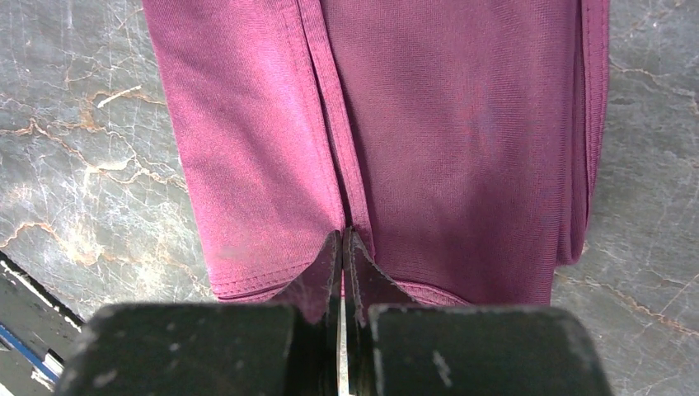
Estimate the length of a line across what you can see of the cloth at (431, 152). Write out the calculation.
True size: about 17.1 cm
Edge pixels: (180, 152), (599, 152)
Size in the image = 599 - 180 = 419 px
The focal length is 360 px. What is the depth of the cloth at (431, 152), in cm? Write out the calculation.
Depth = focal length * true size / size in the image = 360 * 17.1 / 419 = 14.7 cm
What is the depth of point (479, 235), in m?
0.141
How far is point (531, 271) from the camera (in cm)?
13.3
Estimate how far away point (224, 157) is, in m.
0.166
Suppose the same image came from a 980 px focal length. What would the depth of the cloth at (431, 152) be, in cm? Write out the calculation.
Depth = focal length * true size / size in the image = 980 * 17.1 / 419 = 40.0 cm
